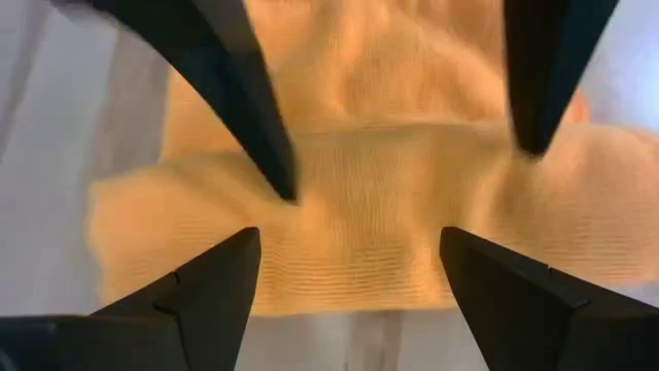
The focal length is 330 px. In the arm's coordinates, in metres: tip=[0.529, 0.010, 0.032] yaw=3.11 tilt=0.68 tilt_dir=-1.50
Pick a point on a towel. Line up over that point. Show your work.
Towel: pixel (385, 66)
Spot straight below the gripper: (361, 245)
Gap right in the image ≈ 0.014 m
Gap up in the image ≈ 0.086 m
Image right, in the arm's axes = (cos(yaw), sin(yaw)) = (cos(3.11), sin(3.11)) = (-1.000, 0.032)
Image up, in the arm's axes = (-sin(yaw), cos(yaw)) = (-0.032, -1.000)
Move = gap right · image right + gap up · image up = 0.014 · (-1.000, 0.032) + 0.086 · (-0.032, -1.000) = (-0.017, -0.086) m
New position = tip + move = (0.529, 0.010) + (-0.017, -0.086) = (0.512, -0.076) m
Distance to move = √((-0.017)² + (-0.086)²) = 0.088 m
Lined up before moving (within 0.02 m)? 0.088 ≥ 0.02, so no
